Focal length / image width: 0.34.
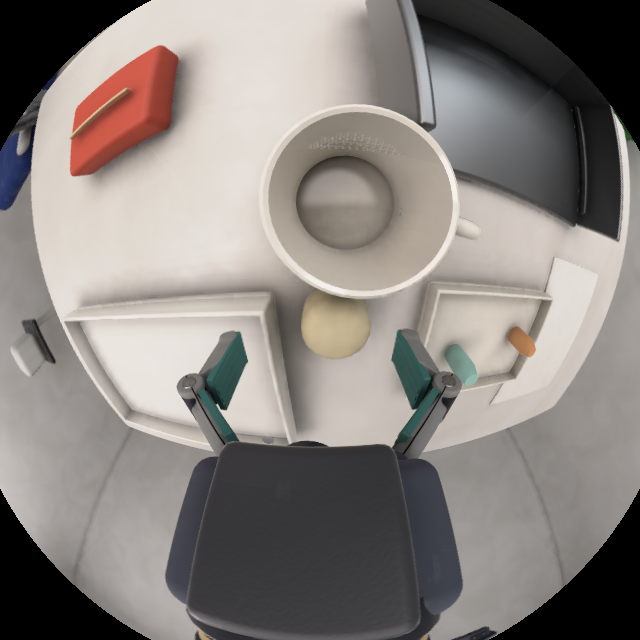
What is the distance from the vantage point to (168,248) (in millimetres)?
172

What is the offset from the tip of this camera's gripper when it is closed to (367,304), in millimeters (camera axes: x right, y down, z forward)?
(46, -31, 67)

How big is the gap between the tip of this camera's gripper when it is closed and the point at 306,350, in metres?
0.098

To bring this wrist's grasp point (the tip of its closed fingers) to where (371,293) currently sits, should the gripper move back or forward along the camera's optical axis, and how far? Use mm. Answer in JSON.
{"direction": "back", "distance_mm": 36}

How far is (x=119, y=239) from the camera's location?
0.161 metres

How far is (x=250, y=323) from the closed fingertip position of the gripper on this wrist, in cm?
9.0

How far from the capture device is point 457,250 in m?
0.172

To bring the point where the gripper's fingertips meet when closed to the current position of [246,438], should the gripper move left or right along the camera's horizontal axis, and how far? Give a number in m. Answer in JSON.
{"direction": "left", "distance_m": 0.115}

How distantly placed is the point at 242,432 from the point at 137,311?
238mm

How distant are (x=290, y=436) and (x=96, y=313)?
0.298m

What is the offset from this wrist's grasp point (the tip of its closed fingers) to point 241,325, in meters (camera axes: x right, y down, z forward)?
(-0.074, -0.011, 0.063)

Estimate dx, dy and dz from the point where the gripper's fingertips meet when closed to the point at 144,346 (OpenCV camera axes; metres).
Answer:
(-0.226, 0.018, 0.081)

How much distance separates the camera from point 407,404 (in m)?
0.281

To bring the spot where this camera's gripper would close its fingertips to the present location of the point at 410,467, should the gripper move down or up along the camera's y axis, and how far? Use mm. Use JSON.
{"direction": "down", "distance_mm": 22}

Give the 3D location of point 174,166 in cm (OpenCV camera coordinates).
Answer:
(-13.2, -14.0, 13.2)

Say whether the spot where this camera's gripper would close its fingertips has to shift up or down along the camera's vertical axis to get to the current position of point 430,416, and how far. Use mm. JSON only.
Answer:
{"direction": "down", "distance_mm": 22}

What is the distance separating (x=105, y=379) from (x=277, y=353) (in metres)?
0.365

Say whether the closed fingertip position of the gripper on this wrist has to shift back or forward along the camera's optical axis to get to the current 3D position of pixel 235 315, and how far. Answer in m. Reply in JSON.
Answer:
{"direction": "forward", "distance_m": 0.023}

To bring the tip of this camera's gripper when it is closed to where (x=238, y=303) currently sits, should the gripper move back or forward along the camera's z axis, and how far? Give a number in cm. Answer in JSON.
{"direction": "forward", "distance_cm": 3.5}

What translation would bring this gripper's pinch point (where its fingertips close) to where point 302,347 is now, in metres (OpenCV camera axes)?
(-0.018, 0.013, 0.093)
